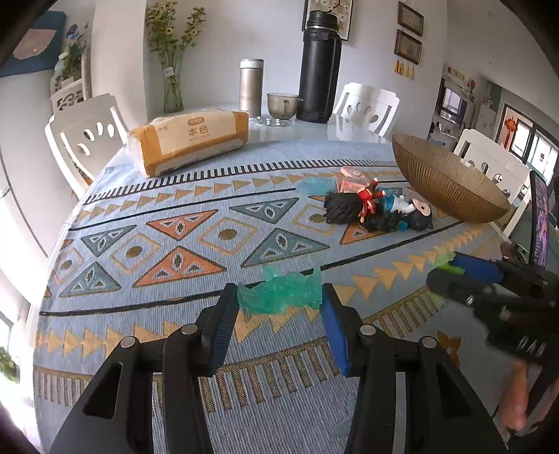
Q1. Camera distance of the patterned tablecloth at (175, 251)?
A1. 0.184 metres

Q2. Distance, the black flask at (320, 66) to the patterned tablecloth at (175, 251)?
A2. 0.618 metres

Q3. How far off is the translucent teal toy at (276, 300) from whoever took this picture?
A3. 0.107 metres

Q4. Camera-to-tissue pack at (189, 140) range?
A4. 0.288 metres

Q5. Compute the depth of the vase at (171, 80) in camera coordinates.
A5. 0.648 metres

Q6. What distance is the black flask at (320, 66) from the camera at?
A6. 0.476 metres

